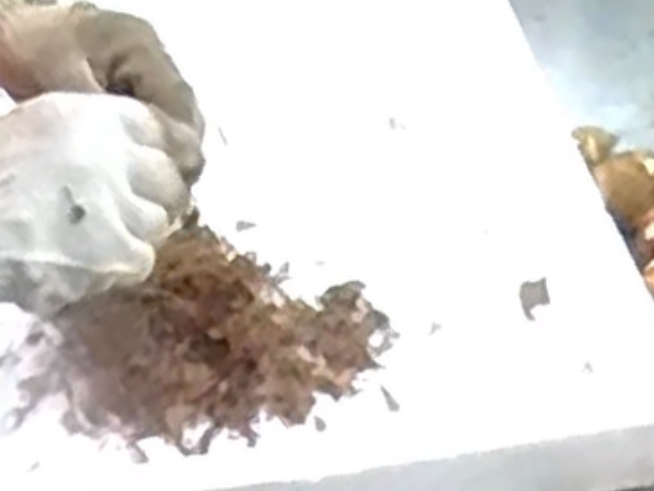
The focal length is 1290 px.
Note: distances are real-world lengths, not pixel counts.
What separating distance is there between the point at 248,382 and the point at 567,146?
0.881 feet

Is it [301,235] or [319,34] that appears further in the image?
[319,34]

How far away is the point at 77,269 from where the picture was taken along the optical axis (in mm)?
535

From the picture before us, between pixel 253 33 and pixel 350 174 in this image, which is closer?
pixel 350 174

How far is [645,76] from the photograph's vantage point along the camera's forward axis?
0.933m

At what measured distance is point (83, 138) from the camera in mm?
537

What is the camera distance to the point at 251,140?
0.836 meters

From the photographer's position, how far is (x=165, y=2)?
91.2cm

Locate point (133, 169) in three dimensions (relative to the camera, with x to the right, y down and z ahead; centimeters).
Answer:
(-8.3, -3.3, 55.0)

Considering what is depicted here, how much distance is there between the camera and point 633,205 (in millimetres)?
760

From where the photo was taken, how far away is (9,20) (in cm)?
66.3

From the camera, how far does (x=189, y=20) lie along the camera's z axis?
0.908 meters

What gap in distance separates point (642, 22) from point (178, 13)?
0.353 meters

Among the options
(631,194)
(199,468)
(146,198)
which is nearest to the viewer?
(146,198)

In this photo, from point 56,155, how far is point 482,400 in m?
0.272

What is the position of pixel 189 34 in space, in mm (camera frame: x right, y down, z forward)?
(-97, -147, 899)

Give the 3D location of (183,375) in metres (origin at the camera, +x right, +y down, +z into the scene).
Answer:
(-0.076, 0.069, 0.684)

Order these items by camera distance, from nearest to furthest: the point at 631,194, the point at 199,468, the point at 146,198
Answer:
the point at 146,198, the point at 199,468, the point at 631,194

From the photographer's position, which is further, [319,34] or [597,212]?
[319,34]

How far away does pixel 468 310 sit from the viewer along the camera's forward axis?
2.397ft

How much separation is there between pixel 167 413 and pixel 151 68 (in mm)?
178

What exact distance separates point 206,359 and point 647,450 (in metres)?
0.232

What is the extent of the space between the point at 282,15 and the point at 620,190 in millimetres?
286
